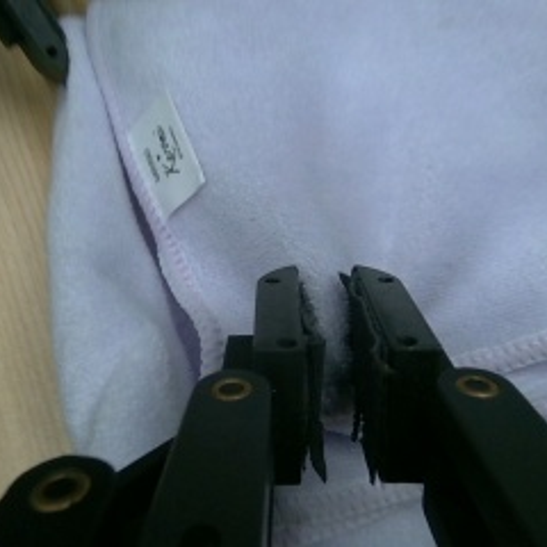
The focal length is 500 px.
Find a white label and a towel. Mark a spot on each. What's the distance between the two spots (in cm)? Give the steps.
White label: at (169, 156), depth ≈ 16.7 cm
Towel: at (441, 147), depth ≈ 18.7 cm
Difference in the image plane ≈ 9.8 cm
Depth difference = 18.7 - 16.7 = 2.0 cm
Distance = √(difference in the image plane² + depth difference²) = √(9.8² + 2.0²) = 10.0 cm
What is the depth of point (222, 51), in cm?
18.1
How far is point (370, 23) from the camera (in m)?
0.200
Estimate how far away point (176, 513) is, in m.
0.050
